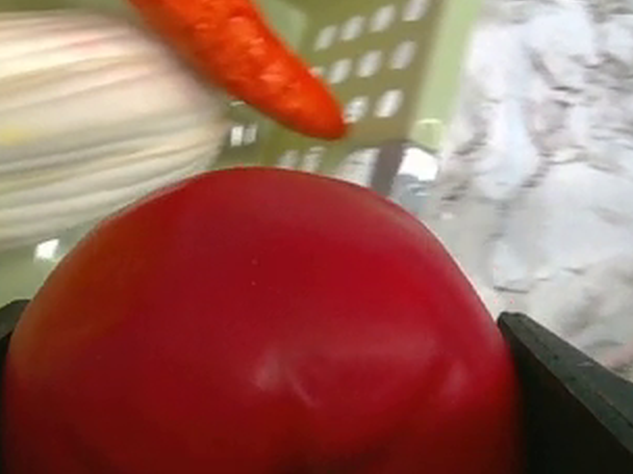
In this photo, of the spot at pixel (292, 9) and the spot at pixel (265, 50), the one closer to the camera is the spot at pixel (265, 50).
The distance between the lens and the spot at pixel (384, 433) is 10.1 cm.
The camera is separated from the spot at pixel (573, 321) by 35.3 cm.
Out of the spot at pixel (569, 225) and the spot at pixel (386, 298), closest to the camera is the spot at pixel (386, 298).
